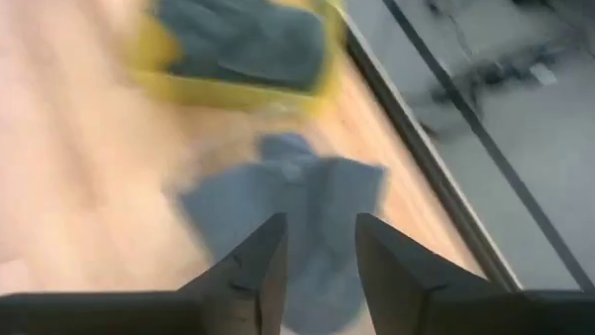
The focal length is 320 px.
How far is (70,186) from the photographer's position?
0.357 m

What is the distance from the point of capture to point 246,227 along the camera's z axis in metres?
0.272

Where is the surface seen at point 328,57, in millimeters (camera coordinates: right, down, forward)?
(40, -141, 416)

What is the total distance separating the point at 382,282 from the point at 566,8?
9.018ft

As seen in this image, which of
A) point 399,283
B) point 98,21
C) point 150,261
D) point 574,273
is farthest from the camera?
point 574,273

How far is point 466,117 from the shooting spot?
5.287 feet

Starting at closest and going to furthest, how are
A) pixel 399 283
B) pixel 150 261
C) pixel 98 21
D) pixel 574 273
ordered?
pixel 399 283
pixel 150 261
pixel 98 21
pixel 574 273

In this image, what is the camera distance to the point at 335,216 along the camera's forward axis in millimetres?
269

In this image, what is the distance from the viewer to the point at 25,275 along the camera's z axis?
321mm

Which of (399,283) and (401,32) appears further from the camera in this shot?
(401,32)

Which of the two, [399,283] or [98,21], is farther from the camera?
[98,21]

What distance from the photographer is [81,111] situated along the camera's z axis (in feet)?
1.269

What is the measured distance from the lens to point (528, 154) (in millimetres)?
1621

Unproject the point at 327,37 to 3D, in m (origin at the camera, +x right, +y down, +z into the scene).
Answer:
(0.038, -0.168, 0.416)

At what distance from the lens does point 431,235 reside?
424 millimetres

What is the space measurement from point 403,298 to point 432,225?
15.51 inches

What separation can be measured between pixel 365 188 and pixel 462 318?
21.6 centimetres

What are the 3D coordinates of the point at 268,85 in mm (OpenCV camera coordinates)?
(-37, -104, 410)

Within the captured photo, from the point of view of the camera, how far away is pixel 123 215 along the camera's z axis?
35.8 centimetres

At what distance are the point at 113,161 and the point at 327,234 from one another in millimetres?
272

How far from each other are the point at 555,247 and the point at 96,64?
187.8 cm

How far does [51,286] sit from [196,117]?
0.241m

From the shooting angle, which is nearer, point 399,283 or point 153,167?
point 399,283
